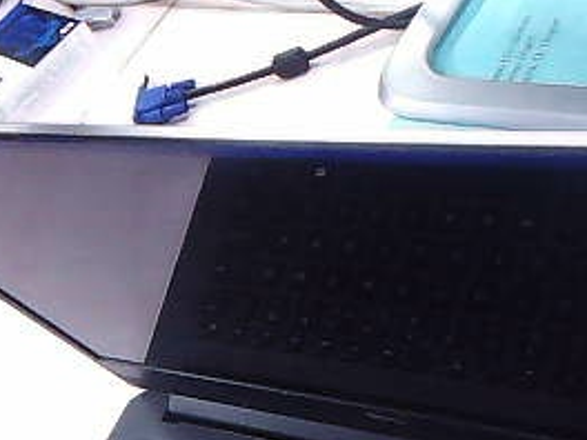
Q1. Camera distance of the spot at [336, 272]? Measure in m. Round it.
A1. 0.29 meters

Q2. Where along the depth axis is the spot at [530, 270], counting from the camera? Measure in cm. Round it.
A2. 25 centimeters

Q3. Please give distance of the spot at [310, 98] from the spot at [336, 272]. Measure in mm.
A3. 361 millimeters

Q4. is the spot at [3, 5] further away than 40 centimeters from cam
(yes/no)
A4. yes

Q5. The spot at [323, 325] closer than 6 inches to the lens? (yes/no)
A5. no

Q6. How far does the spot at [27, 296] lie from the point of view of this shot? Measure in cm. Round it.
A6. 42 centimeters

